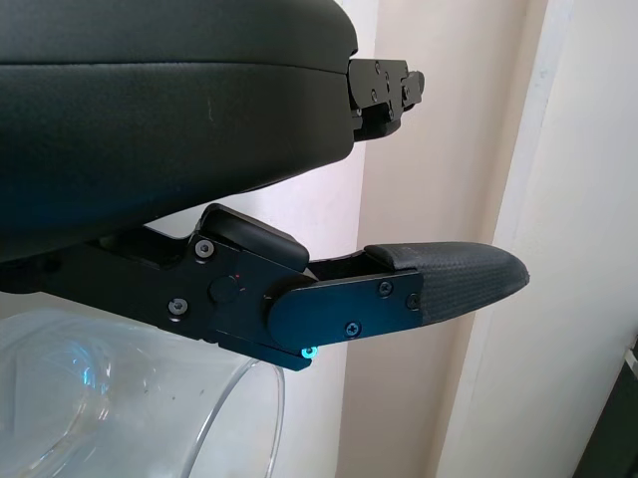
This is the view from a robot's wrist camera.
In this image, the depth of pixel (429, 405) is roughly 81.1cm.
From where the picture was taken, pixel (572, 270) is about 62.1cm away.
The photo places pixel (565, 108) at a depth of 53.2cm.
Given pixel (581, 288) and pixel (439, 45), the farther one from the lens is pixel (581, 288).
Seen from the camera, pixel (621, 162) lies at a depth of 54.7cm.
